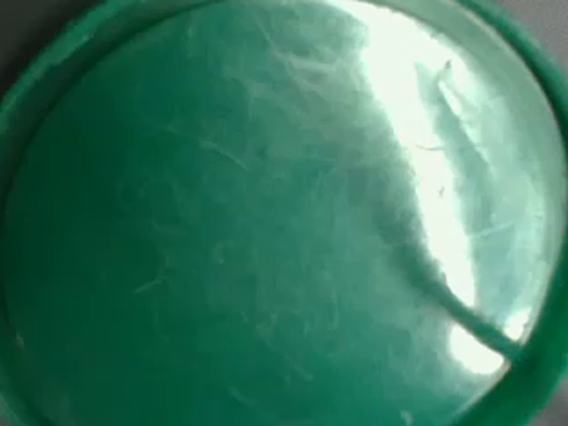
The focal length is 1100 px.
Length of the straight line joining point (409,167) and the green lid near (280,229)?
=> My estimate is 19 millimetres.
From this vantage point, how far off is point (175,300)?
=> Point (175,300) sits about 156 millimetres away.
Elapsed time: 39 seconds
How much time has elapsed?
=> 39 seconds
depth from camera for point (247,271)
=> 156 millimetres from the camera.
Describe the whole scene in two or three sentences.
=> A round, shiny green object, resembling a lid or shallow dish, fills almost the entire view. Its smooth surface has faint scratches and a bright glare on the right side. A grey background shows at the upper corners.
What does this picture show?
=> It shows a close-up of a round, glossy green object with a raised rim and a scratched surface.
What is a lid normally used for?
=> It is used to cover and close a container.
